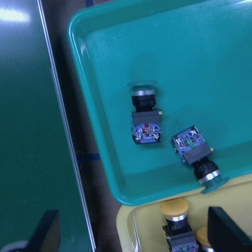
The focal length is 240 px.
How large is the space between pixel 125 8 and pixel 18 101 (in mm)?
171

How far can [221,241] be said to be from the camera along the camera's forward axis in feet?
0.423

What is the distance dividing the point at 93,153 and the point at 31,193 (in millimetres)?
99

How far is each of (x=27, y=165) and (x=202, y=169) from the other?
0.201 metres

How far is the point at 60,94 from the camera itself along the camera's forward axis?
0.260 metres

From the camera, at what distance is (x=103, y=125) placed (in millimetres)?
316

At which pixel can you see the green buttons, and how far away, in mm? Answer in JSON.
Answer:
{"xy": [145, 112], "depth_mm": 302}

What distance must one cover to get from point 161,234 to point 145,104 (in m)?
0.193

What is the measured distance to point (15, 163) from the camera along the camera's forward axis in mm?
261

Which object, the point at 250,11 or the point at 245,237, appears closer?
the point at 245,237

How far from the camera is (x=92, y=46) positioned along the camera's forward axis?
318mm

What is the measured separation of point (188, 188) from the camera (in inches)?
12.52

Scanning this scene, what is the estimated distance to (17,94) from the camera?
0.254 metres

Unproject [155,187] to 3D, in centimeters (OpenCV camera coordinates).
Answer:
(3.8, 8.1, 32.6)

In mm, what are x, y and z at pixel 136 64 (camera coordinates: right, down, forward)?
(13, -81, 324)

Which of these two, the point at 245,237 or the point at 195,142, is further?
the point at 195,142

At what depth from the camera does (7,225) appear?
0.876 ft

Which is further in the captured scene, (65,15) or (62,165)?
(65,15)
